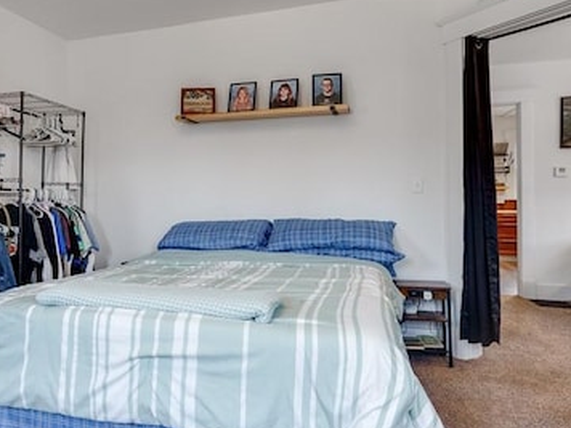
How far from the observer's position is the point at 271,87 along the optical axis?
369 cm

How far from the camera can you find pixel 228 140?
3.86 m

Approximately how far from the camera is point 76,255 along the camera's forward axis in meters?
3.43

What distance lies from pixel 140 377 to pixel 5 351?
0.53 metres

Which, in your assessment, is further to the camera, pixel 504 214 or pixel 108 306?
pixel 504 214

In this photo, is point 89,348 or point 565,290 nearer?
point 89,348

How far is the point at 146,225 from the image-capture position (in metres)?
4.03

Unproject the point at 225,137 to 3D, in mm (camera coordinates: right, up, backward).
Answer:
(-483, 610, -3869)

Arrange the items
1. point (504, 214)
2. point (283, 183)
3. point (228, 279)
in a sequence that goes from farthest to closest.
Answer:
point (504, 214) → point (283, 183) → point (228, 279)

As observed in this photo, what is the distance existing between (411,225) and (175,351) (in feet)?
7.92

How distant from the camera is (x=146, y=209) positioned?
403cm

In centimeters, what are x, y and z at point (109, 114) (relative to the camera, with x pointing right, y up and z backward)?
(-151, 86, -408)

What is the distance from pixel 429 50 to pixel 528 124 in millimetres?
2227

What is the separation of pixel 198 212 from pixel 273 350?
2.56 m

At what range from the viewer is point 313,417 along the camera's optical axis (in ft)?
4.77

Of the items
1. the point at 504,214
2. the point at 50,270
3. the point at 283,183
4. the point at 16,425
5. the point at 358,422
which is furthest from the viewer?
the point at 504,214

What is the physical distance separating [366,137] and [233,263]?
1425 millimetres

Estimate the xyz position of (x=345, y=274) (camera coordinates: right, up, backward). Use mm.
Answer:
(287, -301, -2577)

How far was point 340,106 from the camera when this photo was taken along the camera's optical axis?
344 cm

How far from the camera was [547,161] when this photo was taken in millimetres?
5300

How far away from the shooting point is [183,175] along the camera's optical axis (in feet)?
12.9

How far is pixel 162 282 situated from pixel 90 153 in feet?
7.65

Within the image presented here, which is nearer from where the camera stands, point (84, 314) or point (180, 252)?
point (84, 314)
